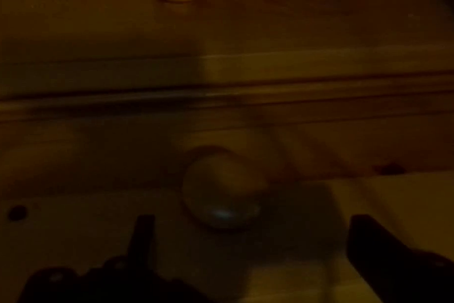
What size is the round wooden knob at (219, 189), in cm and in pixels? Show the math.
Physical size ≈ 4.2 cm
Endpoints: (183, 178), (259, 202)
Size in pixels = sqrt((259 - 183)^2 + (202 - 178)^2) = 80 px
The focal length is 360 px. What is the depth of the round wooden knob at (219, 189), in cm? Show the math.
Distance = focal length * physical size / size in pixels = 360 * 4.2 / 80 = 18.9 cm
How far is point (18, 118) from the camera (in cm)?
23.2
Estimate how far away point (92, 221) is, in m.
0.189
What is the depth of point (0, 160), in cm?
21.3
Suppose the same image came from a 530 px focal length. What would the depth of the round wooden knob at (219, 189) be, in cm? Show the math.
Distance = focal length * physical size / size in pixels = 530 * 4.2 / 80 = 27.8 cm
